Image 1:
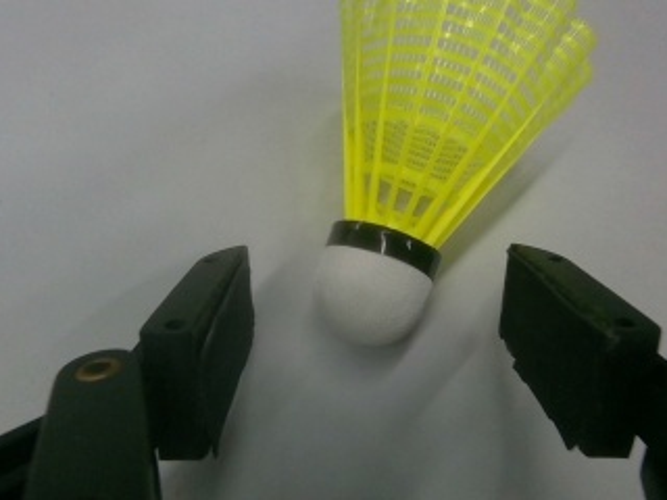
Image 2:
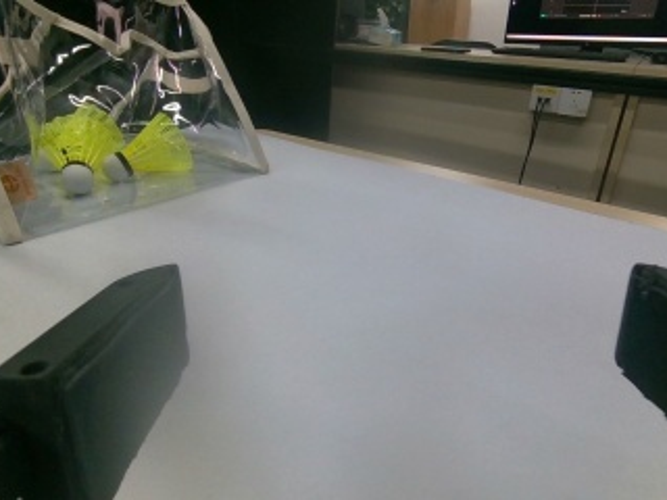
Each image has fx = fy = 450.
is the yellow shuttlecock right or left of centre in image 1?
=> Right
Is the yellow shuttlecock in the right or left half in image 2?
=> Left
